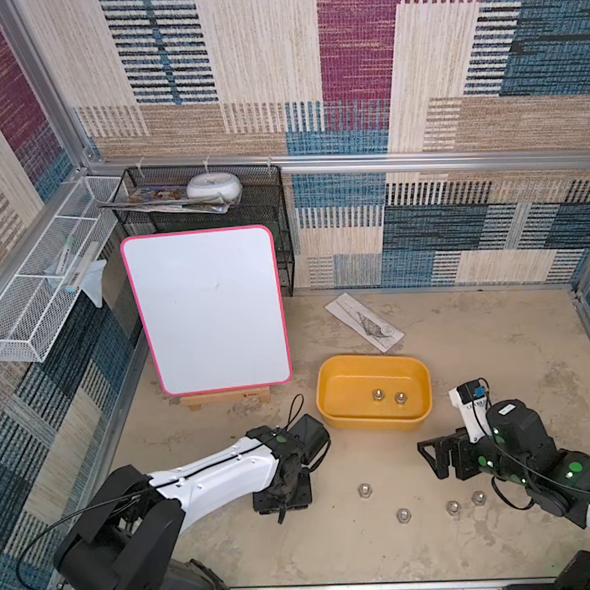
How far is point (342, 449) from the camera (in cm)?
94.0
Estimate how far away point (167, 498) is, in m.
0.46
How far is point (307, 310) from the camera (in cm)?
120.5
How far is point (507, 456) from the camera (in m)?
0.62
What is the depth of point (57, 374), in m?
0.86
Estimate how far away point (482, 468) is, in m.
0.69
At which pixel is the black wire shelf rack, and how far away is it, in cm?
(262, 182), 92.6 cm
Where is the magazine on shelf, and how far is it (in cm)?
(159, 198), 93.1 cm
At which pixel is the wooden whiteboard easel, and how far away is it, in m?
(198, 402), 0.991 m
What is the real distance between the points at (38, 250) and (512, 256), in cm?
105.4
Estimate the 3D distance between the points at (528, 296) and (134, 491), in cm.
107.5
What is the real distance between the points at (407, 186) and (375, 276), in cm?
28.1
